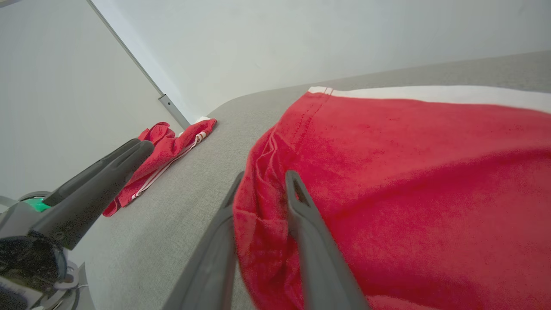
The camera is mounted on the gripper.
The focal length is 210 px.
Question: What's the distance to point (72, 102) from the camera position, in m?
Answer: 0.746

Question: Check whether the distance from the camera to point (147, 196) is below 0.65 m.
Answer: yes

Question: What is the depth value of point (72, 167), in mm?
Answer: 770

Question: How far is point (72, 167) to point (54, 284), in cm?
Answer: 91.7

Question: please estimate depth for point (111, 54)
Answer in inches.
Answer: 32.3

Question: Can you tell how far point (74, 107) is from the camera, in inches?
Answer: 29.7

